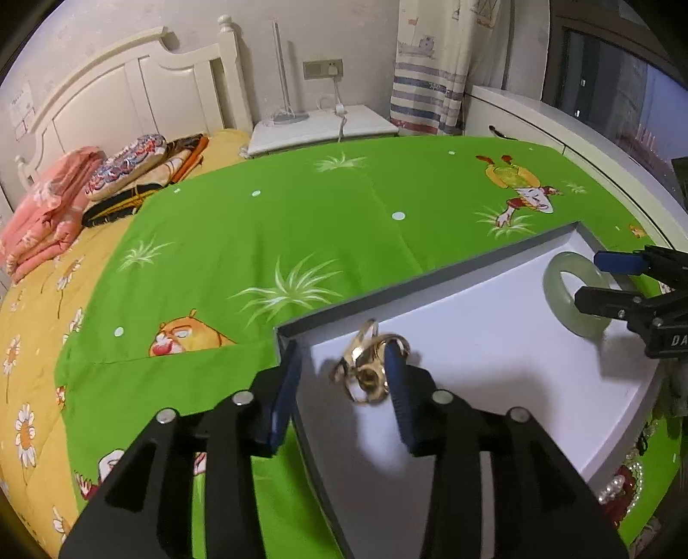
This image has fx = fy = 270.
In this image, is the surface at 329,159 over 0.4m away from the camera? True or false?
False
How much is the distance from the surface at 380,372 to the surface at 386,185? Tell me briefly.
Around 0.206m.
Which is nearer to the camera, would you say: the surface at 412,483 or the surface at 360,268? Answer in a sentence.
The closer one is the surface at 412,483.
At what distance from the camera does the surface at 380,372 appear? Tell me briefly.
0.134m.
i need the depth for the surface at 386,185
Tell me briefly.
About 0.270m from the camera.
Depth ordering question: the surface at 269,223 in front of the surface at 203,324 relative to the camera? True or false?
False
